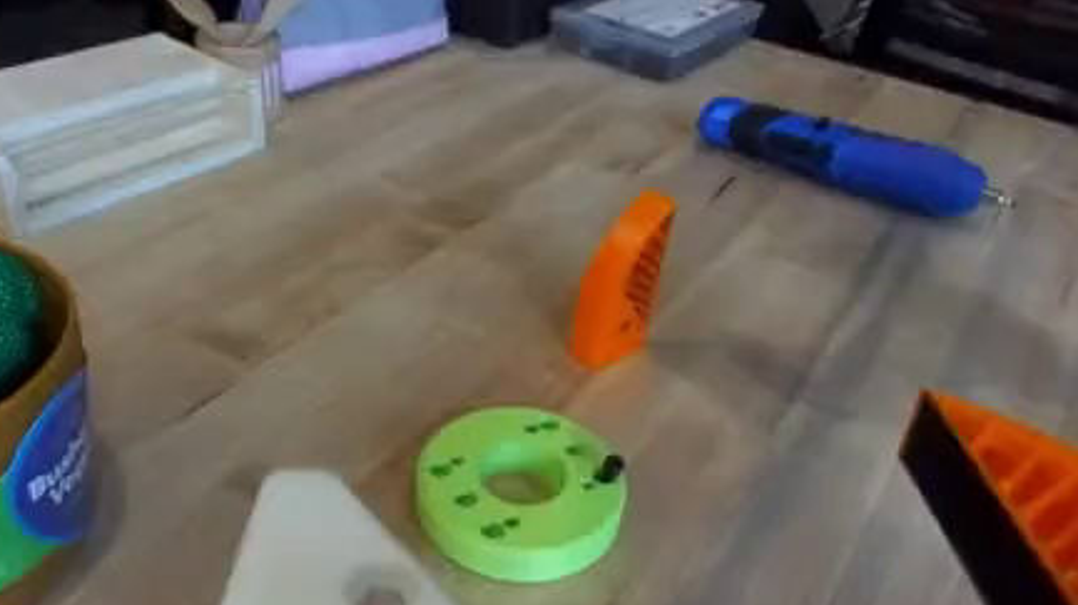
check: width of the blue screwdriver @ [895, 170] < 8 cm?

yep

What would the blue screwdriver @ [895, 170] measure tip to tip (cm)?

About 24 cm, I think.

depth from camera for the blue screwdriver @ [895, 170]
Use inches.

The blue screwdriver @ [895, 170] sits about 25 in away.

